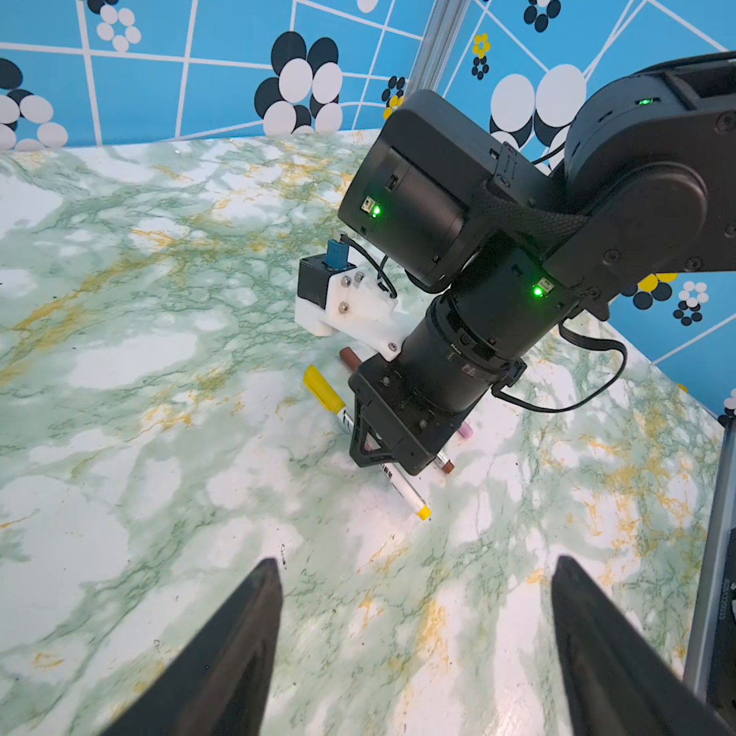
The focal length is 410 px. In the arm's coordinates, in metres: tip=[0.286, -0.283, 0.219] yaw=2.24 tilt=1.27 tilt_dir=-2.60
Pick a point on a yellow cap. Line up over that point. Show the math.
Yellow cap: pixel (313, 379)
Going straight down, the gripper lands at: (272, 696)
Gap right in the image ≈ -0.014 m (measured in the arm's xy plane; from this camera angle, the point appears right of the landing spot)
Gap up in the image ≈ 0.181 m
Image right, in the arm's axes = (cos(yaw), sin(yaw)) = (cos(2.24), sin(2.24)) = (-0.620, 0.784)
Image up, in the arm's axes = (-sin(yaw), cos(yaw)) = (-0.784, -0.620)
Move = gap right × image right + gap up × image up = -0.014 × (-0.620, 0.784) + 0.181 × (-0.784, -0.620) = (-0.133, -0.123) m
Target = tip + move = (0.286, -0.283) + (-0.133, -0.123) = (0.153, -0.406) m
Distance to move = √((-0.133)² + (-0.123)²) = 0.181 m
Lined up already (within 0.02 m)? 0.181 ≥ 0.02, so no
